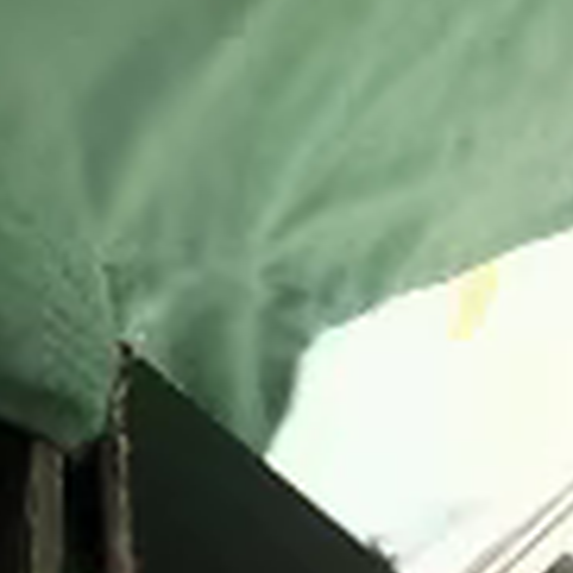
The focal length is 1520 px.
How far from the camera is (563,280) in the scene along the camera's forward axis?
0.561 m

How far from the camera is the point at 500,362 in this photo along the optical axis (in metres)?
0.540

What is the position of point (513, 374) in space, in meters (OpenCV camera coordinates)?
(0.081, 0.031, 0.563)

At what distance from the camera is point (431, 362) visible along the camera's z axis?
475 mm

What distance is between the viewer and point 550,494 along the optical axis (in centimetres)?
71.5

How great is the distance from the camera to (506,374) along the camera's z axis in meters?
0.557

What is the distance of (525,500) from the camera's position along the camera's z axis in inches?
26.80

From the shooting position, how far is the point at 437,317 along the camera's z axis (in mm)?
462

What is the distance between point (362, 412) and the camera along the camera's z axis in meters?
0.442

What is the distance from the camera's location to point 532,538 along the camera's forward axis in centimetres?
71.6
